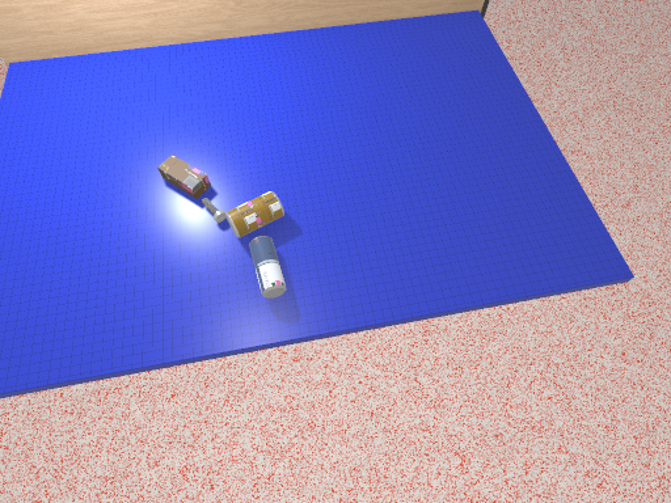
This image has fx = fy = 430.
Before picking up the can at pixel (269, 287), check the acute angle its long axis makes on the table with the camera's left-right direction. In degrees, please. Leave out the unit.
72
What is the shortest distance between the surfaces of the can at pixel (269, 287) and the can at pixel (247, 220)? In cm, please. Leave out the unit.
2.9
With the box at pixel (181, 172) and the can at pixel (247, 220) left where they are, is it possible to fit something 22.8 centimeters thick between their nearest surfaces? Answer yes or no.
No
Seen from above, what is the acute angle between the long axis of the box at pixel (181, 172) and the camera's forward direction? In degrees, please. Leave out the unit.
57
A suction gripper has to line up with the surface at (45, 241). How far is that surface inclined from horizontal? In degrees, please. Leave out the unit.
0
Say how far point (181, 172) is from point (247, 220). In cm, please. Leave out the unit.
23.1
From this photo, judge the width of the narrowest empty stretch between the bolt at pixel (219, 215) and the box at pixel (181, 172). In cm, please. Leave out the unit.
2.5
